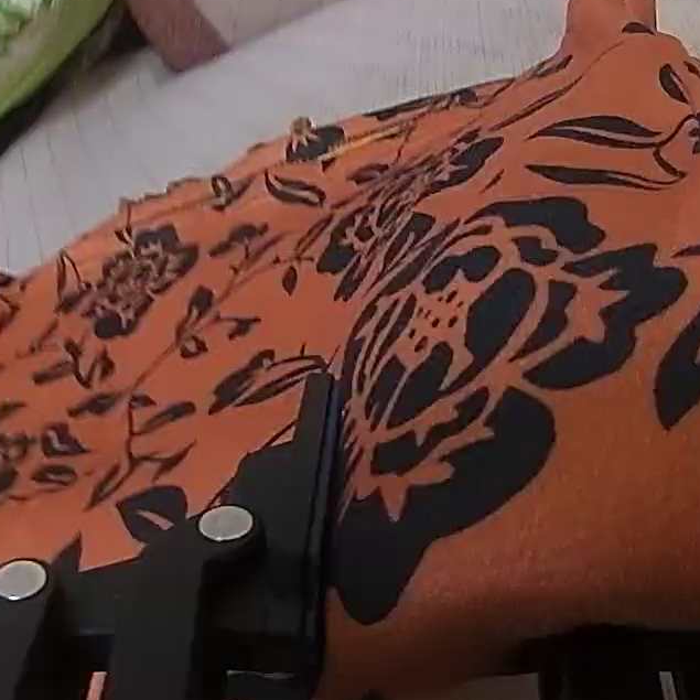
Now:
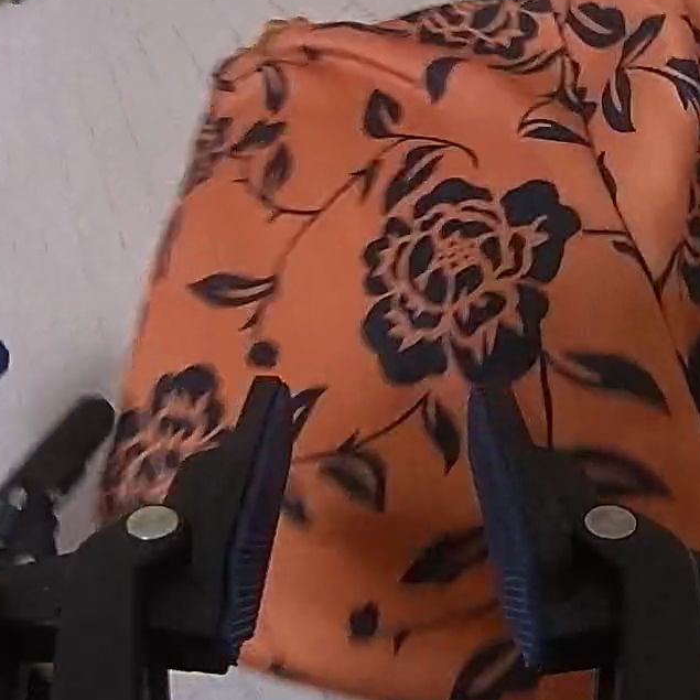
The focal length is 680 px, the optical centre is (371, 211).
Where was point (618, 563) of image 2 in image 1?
on the gripper
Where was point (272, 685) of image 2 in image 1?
out of view
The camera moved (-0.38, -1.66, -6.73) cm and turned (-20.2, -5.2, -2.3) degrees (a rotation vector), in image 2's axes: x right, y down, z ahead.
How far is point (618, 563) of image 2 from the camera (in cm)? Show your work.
Match in image 1: it moves with the camera, so can't triangulate
Estimated depth ≈ 6.8 cm
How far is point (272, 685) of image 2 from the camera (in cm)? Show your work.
Match in image 1: out of view, so can't triangulate
Estimated depth ≈ 21.3 cm
